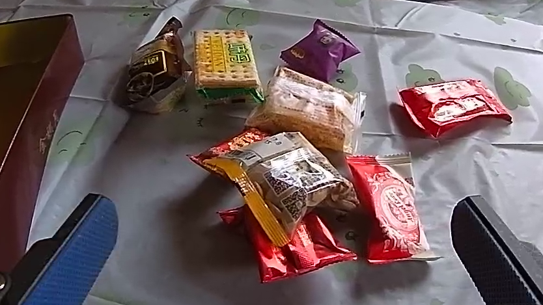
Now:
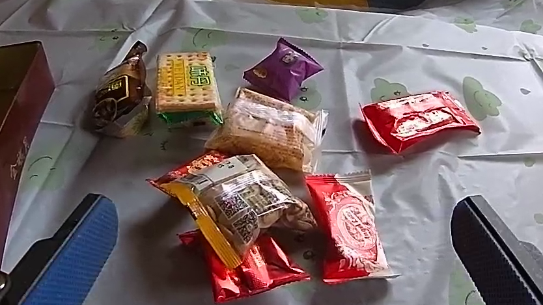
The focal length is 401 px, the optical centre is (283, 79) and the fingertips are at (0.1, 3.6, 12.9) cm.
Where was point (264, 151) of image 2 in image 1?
[305, 130]
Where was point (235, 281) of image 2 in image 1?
[282, 260]
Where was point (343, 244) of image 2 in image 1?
[387, 225]
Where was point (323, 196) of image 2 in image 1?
[365, 177]
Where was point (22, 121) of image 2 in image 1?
[51, 95]
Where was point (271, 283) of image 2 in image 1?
[318, 263]
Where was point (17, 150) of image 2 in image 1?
[46, 123]
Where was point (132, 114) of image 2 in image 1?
[170, 89]
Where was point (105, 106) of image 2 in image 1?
[141, 81]
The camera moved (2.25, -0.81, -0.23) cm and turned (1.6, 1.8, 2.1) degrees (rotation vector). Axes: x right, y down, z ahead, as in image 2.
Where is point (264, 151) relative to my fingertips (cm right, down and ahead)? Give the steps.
In image 1: (305, 130)
Lens distortion: small
With the camera's turn undone = (305, 130) rotated by (-1.6, -1.8, -2.1) degrees = (295, 141)
Parallax in x = 295 - 264 = 31 px
Pixels from centre = 295 - 283 = 12 px
Depth = (focal length * move right - pixels from centre * move ahead) / parallax = (401 * 2.25 - 12 * (-0.23)) / 31 = (902.25 - (-2.76)) / 31 = 905.01 / 31 = 29.2 cm
Right of the camera = (x - centre x) * depth / focal length = (264 - 283) * 29.2 / 401 = -1.4 cm
Down from the camera = (y - centre y) * depth / focal length = (151 - 79) * 29.2 / 401 = 5.2 cm
From the fingertips = (right, down, depth) - fingertips = (-1.4, 5.2, 29.2) - (0.1, 3.6, 12.9) = (-1.5, 1.6, 16.3) cm
If I closed now, would that point be between the fingertips? no
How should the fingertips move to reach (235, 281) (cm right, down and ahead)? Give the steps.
In image 1: (282, 260)
Lens distortion: too large to triangulate
Depth ~ 19.3 cm
Right of the camera ~ -2.6 cm
Down from the camera ~ 10.7 cm
From the fingertips = (right, down, depth) - fingertips = (-2.6, 10.7, 19.3) - (0.1, 3.6, 12.9) = (-2.7, 7.1, 6.4) cm
If I closed now, would that point be between the fingertips? no
